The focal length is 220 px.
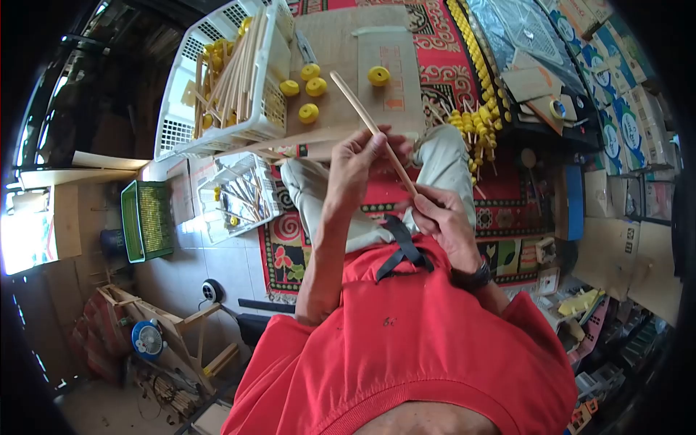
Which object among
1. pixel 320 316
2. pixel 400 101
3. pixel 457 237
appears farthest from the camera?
pixel 400 101

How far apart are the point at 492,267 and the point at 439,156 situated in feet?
2.488

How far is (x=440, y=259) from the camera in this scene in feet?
1.381

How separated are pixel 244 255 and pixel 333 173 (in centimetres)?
116.7

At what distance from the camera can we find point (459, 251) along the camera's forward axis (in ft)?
0.996

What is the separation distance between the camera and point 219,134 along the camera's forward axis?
328mm

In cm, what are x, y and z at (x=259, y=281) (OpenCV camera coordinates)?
(-52.9, 33.2, 121.7)

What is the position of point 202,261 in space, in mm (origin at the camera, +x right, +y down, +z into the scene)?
(-1058, 260, 1347)

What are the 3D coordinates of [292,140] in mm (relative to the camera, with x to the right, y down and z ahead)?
(-129, -197, 479)

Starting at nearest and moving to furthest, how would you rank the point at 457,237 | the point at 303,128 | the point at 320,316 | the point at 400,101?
the point at 457,237 → the point at 320,316 → the point at 400,101 → the point at 303,128

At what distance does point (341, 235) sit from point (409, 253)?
0.175 meters

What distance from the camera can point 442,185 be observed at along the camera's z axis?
51.3 centimetres

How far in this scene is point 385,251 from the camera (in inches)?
19.29

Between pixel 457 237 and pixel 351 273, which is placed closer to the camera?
pixel 457 237

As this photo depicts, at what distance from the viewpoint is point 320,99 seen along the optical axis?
0.451 metres

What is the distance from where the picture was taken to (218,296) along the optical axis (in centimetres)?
128.5

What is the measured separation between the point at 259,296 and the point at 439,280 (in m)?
1.198

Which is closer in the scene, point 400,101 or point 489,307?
point 489,307

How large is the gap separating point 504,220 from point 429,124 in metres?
0.610

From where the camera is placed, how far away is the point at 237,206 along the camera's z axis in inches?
44.19

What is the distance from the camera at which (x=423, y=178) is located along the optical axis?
561mm

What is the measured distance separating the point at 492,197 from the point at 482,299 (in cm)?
82.5
